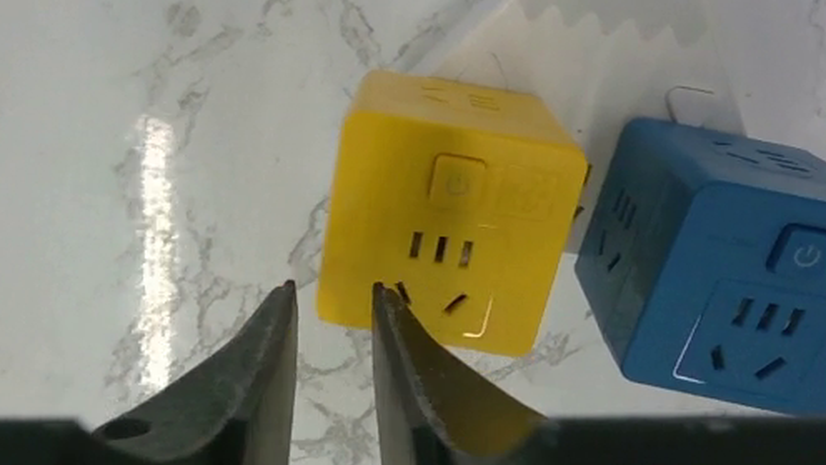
[request] If the camera turned toward the plug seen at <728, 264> and badly overshot, from which edge of the view would the plug leave, right or left?
[reply] left
[request] If the camera were centred on the plug and should pan to centre the yellow socket block seen at <457, 177>, which pan direction would be an error, right or left?
[reply] right
